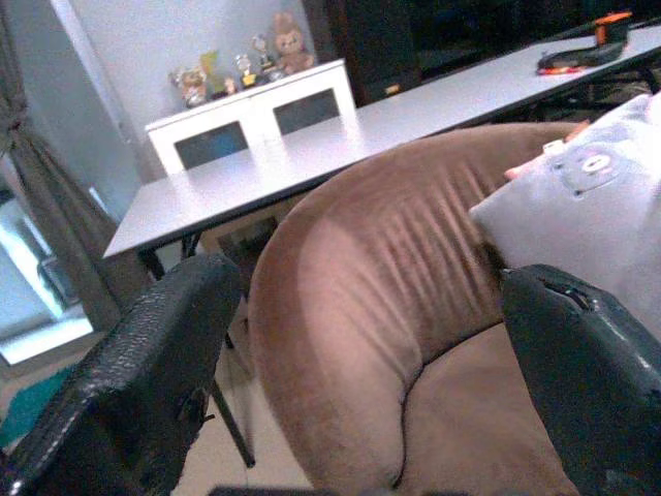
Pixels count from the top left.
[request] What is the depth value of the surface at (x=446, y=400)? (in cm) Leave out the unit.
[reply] 69.4
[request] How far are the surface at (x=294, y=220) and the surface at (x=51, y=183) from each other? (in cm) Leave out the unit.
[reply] 120.3
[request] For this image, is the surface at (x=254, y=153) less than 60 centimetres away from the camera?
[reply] no
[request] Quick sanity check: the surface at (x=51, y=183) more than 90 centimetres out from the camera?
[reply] yes
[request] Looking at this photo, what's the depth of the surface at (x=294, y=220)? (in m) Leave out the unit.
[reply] 0.739
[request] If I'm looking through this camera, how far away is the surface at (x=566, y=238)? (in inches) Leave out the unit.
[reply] 21.6
